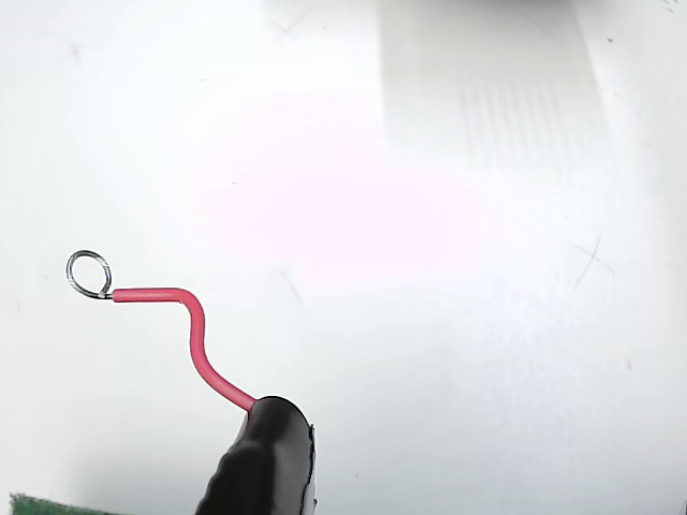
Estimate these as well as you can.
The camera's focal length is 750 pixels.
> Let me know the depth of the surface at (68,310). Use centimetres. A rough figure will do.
Looks like 25 cm.
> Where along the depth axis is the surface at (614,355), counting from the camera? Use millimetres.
It's roughly 232 mm from the lens.
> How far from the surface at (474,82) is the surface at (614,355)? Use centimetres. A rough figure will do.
Looks like 12 cm.
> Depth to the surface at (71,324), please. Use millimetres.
Roughly 246 mm from the viewpoint.
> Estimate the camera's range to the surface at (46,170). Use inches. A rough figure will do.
11 in or so.
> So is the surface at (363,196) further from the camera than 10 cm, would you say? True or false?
true
